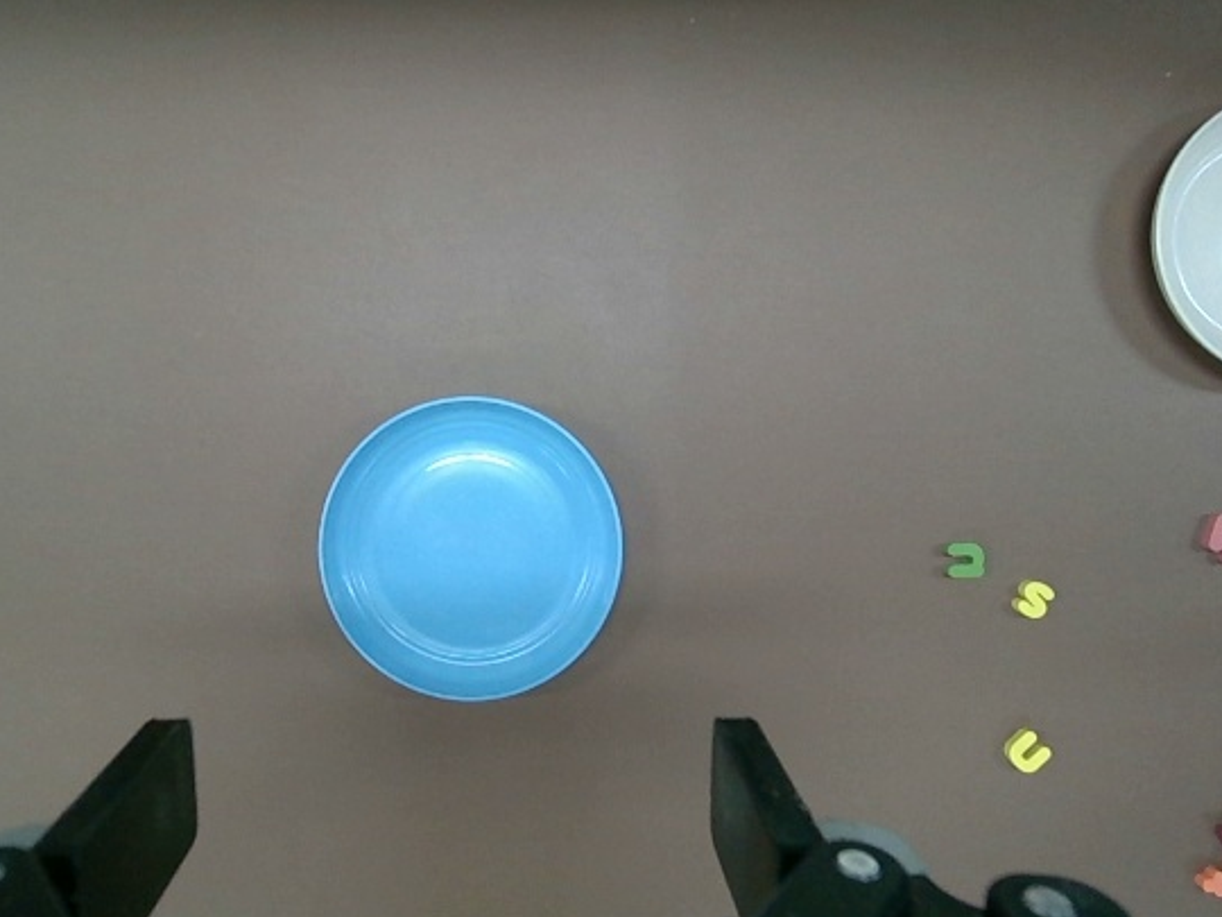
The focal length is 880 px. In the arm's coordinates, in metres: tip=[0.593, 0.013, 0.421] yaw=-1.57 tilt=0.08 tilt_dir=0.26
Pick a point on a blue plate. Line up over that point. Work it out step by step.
Blue plate: at (471, 546)
Going straight down, the gripper lands at: (511, 489)
Gap right in the picture ≈ -0.027 m
Gap up in the picture ≈ -0.038 m
Picture right, in the arm's axes = (cos(yaw), sin(yaw)) = (cos(-1.57), sin(-1.57)) = (0.001, -1.000)
Picture up, in the arm's axes = (-sin(yaw), cos(yaw)) = (1.000, 0.001)
Move = gap right × picture right + gap up × picture up = -0.027 × (0.001, -1.000) + (-0.038) × (1.000, 0.001) = (-0.038, 0.027) m
New position = tip + move = (0.593, 0.013) + (-0.038, 0.027) = (0.555, 0.040) m
Length of the move = √((-0.038)² + 0.027²) = 0.047 m
Lined up before moving (within 0.02 m)? 0.047 ≥ 0.02, so no
